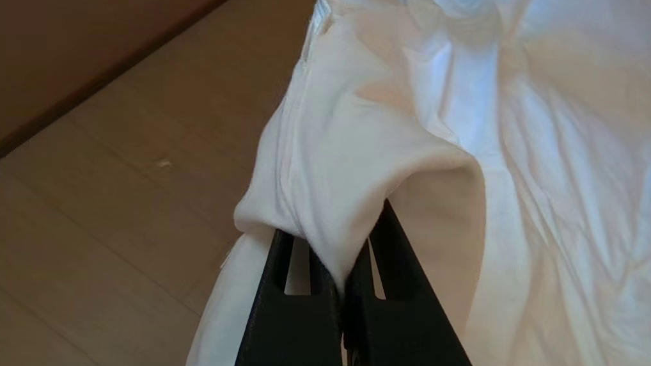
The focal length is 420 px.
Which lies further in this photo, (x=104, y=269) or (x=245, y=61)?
(x=245, y=61)

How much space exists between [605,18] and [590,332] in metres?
0.79

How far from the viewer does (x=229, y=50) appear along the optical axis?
4.464 feet

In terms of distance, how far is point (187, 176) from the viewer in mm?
1094

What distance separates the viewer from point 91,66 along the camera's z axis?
1.05 metres

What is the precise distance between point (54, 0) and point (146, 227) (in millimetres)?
535

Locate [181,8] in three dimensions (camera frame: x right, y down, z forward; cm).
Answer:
(-44.4, -53.9, 125.9)

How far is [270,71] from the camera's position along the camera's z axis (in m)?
1.38

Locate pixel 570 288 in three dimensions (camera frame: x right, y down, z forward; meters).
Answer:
(0.313, 0.136, 0.555)

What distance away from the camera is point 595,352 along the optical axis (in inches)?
19.82

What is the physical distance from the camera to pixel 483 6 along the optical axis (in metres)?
0.84

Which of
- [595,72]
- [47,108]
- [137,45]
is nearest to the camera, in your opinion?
[595,72]

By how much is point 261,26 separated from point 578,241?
1.22m

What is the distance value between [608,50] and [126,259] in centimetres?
115.0

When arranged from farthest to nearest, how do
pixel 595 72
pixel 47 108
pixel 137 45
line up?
pixel 137 45
pixel 47 108
pixel 595 72

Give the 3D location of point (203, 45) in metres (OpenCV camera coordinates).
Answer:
(-0.398, -0.448, 1.330)

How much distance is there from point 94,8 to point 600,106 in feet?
3.57

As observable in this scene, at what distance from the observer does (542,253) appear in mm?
565

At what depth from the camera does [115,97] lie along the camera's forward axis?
113.1 centimetres

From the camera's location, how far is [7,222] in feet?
2.92

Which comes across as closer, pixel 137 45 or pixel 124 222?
pixel 124 222

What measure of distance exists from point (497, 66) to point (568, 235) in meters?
0.31
